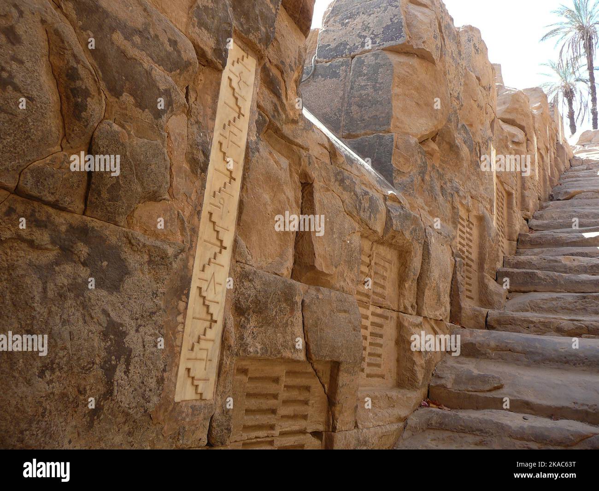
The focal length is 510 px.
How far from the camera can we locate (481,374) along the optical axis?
514 centimetres

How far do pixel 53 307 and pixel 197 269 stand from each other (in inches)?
33.1

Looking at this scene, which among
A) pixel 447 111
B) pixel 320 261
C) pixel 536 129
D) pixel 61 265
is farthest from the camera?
pixel 536 129

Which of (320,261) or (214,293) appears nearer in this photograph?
(214,293)

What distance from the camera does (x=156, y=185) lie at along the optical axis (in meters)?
2.22

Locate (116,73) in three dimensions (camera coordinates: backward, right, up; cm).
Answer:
(-204, -73, 69)

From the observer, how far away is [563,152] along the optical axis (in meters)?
15.9

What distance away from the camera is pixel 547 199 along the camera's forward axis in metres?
13.0

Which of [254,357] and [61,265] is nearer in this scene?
[61,265]

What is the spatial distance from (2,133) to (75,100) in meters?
0.32

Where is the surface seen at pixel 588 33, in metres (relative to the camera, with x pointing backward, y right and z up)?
(-24.06, 13.59, 9.96)

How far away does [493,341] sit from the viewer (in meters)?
5.79

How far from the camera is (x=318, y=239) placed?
142 inches

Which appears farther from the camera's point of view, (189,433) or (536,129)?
(536,129)

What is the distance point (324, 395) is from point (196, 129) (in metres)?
2.12

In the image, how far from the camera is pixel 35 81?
1744 millimetres

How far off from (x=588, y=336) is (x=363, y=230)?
134 inches

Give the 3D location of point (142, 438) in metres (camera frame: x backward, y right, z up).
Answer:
(-2.11, -0.65, -0.80)

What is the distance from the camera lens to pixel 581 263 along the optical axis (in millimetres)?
7613

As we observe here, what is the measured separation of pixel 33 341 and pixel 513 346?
17.0 ft

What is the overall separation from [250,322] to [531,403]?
10.4ft

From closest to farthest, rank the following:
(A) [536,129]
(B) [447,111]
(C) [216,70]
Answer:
1. (C) [216,70]
2. (B) [447,111]
3. (A) [536,129]

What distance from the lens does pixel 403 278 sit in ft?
17.1
